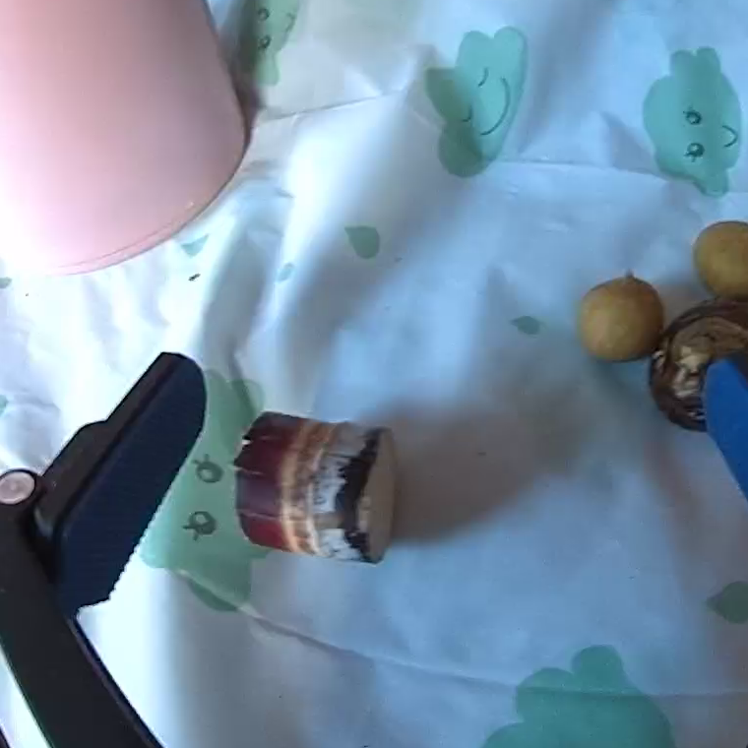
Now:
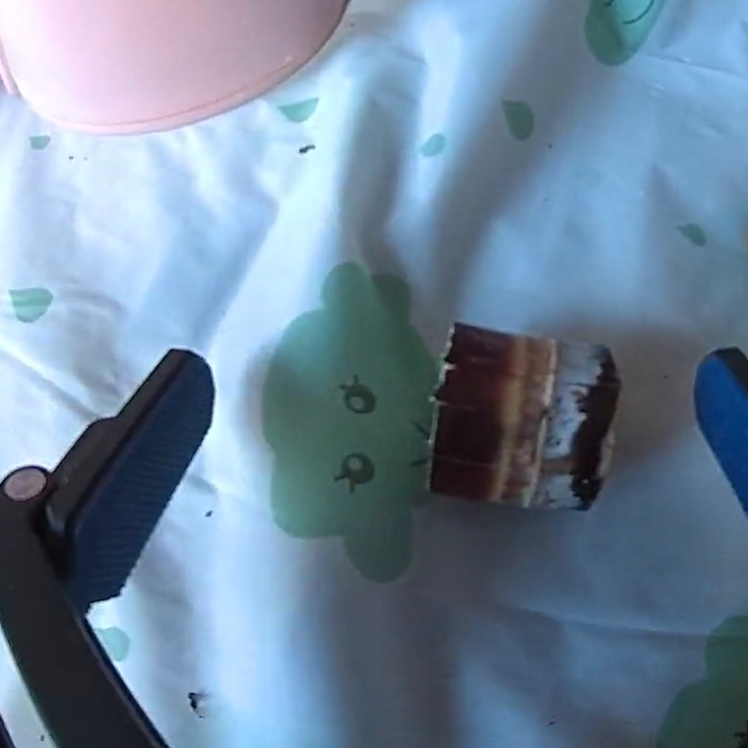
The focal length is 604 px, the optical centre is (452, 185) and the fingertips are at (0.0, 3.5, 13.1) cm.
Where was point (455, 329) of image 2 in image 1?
[262, 415]
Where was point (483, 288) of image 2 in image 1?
[327, 386]
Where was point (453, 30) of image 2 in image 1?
[314, 167]
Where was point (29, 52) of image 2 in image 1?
out of view
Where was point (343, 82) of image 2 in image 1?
[228, 220]
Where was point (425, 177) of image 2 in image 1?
[278, 299]
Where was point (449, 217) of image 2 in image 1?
[296, 330]
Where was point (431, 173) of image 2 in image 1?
[282, 296]
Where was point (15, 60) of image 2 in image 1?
out of view
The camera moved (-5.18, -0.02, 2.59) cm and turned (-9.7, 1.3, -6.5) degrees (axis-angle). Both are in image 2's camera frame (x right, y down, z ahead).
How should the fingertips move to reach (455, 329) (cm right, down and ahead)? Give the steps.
In image 1: (262, 415)
Lens distortion: too large to triangulate
Depth by eye ≈ 10.6 cm
Right of the camera = (x - centre x) · depth / focal length = (455 - 452) · 10.6 / 604 = 0.1 cm
Down from the camera = (y - centre y) · depth / focal length = (329 - 185) · 10.6 / 604 = 2.5 cm
From the fingertips = (right, down, depth) - fingertips = (0.1, 2.5, 10.6) - (0.0, 3.5, 13.1) = (0.1, -1.0, -2.5) cm
Between the fingers? maybe
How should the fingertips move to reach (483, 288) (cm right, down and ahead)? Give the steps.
In image 1: (327, 386)
Lens distortion: small
With the camera's turn undone = (327, 386) rotated by (9.7, -1.3, 6.5) degrees = (302, 263)
Shift in x = 302 - 483 = -181 px
Pixels from centre = 302 - 452 = -150 px
Depth = (focal length · move right - pixels from centre · move ahead) / shift = (604 · (-5.18) - (-150) · 2.59) / (-181) = (-3128.72 - (-388.5)) / (-181) = -2740.22 / (-181) = 15.1 cm
Right of the camera = (x - centre x) · depth / focal length = (483 - 452) · 15.1 / 604 = 0.8 cm
Down from the camera = (y - centre y) · depth / focal length = (288 - 185) · 15.1 / 604 = 2.6 cm
From the fingertips = (right, down, depth) - fingertips = (0.8, 2.6, 15.1) - (0.0, 3.5, 13.1) = (0.8, -0.9, 2.0) cm
Between the fingers? no
